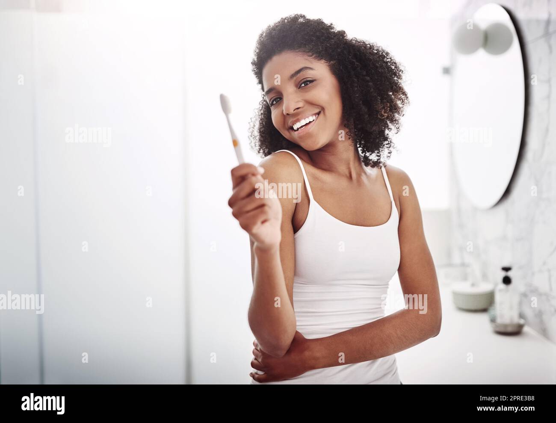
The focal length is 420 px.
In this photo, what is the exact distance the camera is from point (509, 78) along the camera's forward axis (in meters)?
1.02

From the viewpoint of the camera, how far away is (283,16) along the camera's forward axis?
37.9 inches

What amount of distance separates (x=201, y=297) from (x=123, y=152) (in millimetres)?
404

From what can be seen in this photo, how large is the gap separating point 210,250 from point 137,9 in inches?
23.7

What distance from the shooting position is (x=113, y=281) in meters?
1.05

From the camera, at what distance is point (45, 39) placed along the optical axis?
1.00 meters

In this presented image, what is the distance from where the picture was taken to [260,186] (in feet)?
1.83

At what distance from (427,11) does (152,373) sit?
1.10 m

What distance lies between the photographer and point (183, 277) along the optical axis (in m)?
1.06

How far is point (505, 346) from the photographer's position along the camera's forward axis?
0.97 m

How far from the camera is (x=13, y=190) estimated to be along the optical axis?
1028 millimetres

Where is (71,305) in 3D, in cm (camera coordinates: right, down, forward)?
(-51, 23, 105)

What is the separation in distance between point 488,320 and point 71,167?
3.53ft

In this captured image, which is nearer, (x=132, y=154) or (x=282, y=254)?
(x=282, y=254)

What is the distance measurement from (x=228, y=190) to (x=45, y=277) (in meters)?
0.50

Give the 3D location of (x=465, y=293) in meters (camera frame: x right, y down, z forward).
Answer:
(0.46, 0.20, 1.05)

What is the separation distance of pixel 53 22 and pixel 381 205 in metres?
0.87

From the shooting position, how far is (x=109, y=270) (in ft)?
3.42

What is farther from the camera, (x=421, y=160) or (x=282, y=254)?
(x=421, y=160)

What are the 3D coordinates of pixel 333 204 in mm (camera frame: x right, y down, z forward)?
(93, -12, 715)

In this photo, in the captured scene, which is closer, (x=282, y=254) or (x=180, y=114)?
(x=282, y=254)
